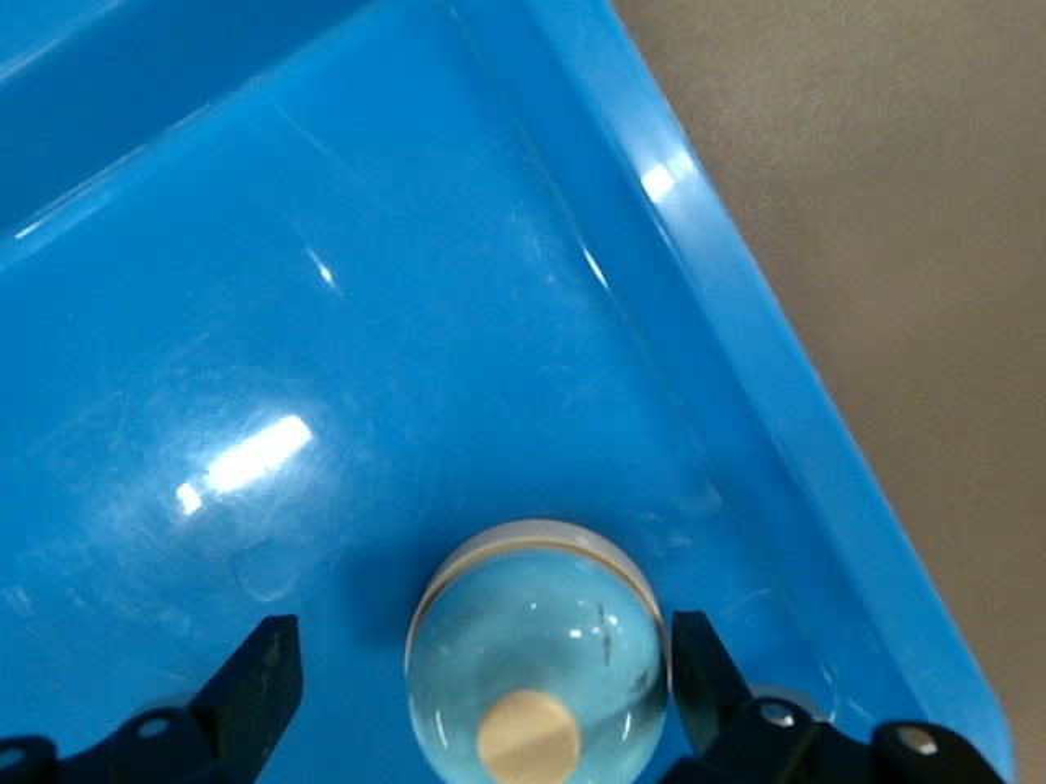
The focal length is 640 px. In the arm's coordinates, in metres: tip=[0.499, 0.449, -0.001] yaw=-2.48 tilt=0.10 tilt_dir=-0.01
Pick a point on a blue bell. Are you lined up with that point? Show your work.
Blue bell: pixel (541, 652)
Spot straight below the gripper: (485, 624)
Gap right in the picture ≈ 0.016 m
Gap up in the picture ≈ 0.009 m (measured in the arm's xy plane; from this camera angle, the point appears below the landing spot)
Picture right, in the arm's axes = (cos(yaw), sin(yaw)) = (cos(-2.48), sin(-2.48)) = (-0.789, -0.614)
Picture up, in the arm's axes = (-sin(yaw), cos(yaw)) = (0.614, -0.789)
Move = gap right × picture right + gap up × picture up = 0.016 × (-0.789, -0.614) + 0.009 × (0.614, -0.789) = (-0.007, -0.017) m
New position = tip + move = (0.499, 0.449) + (-0.007, -0.017) = (0.492, 0.432) m
Length of the move = √((-0.007)² + (-0.017)²) = 0.018 m
Lined up (within 0.02 m)? 0.018 < 0.02, so yes
